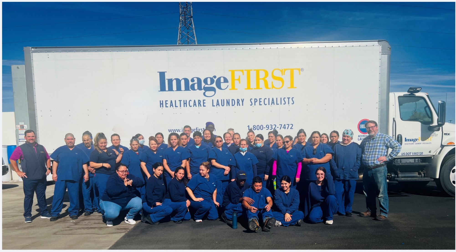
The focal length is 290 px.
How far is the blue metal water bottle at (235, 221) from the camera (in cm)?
502.7
